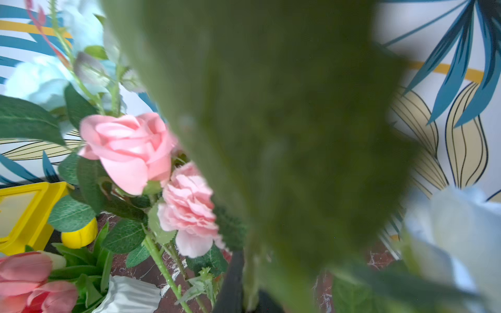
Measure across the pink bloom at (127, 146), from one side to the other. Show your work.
True size ≈ 5.3 cm
Edge pixels: (126, 115), (129, 193)
Size in pixels = √((129 − 126)² + (193 − 115)²) = 78 px
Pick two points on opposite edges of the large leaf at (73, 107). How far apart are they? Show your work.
True size ≈ 1.6 cm
Edge pixels: (67, 114), (83, 98)
Size in pixels = √((83 − 67)² + (114 − 98)²) = 23 px
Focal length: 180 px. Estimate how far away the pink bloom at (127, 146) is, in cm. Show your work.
Distance from the camera = focal length × true size ÷ size in pixels = 180 × 5.3 ÷ 78 = 12.2 cm
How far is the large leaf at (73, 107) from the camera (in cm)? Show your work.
Distance from the camera = focal length × true size ÷ size in pixels = 180 × 1.6 ÷ 23 = 12.5 cm
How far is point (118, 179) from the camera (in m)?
0.122
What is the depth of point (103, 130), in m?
0.113
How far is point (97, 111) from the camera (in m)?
0.143
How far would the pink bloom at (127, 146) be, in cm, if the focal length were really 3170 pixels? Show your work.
Distance from the camera = focal length × true size ÷ size in pixels = 3170 × 5.3 ÷ 78 = 215.4 cm
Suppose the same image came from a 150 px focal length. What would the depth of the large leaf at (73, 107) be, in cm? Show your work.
Distance from the camera = focal length × true size ÷ size in pixels = 150 × 1.6 ÷ 23 = 10.4 cm
